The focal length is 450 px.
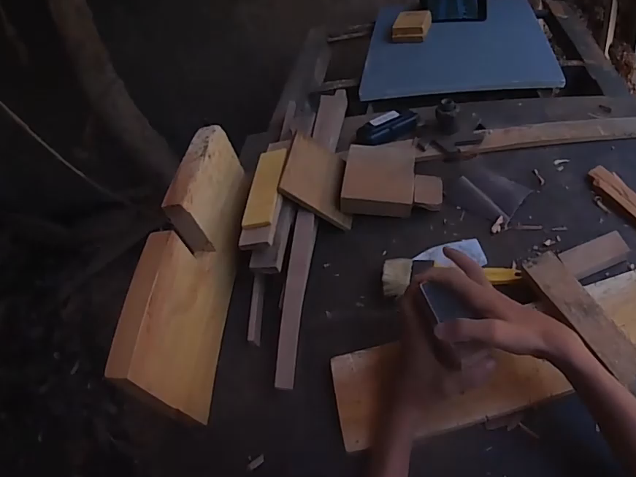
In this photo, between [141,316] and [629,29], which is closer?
[141,316]

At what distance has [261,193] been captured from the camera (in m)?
0.59

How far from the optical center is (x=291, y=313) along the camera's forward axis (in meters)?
0.54

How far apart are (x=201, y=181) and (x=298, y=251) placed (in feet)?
0.53

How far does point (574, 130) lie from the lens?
617 mm

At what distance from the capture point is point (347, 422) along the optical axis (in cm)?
45.1

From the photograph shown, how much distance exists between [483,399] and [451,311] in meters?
0.12

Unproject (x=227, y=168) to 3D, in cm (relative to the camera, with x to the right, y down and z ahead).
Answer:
(-13.5, -10.0, 64.6)

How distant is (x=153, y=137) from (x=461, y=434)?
1338 mm

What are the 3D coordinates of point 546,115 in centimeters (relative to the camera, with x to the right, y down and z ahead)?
(37.7, -21.6, 67.0)

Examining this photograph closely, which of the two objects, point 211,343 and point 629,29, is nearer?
point 211,343

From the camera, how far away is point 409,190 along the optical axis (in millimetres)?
600

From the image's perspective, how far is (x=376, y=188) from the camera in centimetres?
59.8

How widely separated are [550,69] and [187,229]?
2.329 ft

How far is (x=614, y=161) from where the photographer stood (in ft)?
1.83

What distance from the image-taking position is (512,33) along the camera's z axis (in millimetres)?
861

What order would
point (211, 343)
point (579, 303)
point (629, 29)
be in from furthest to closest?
point (629, 29) → point (211, 343) → point (579, 303)

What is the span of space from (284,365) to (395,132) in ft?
1.38

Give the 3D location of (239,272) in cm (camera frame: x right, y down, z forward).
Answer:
(-11.1, 4.5, 62.2)

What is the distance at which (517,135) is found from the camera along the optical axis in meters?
0.64

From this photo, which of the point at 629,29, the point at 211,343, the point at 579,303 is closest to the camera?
the point at 579,303

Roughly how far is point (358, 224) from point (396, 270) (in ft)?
0.40
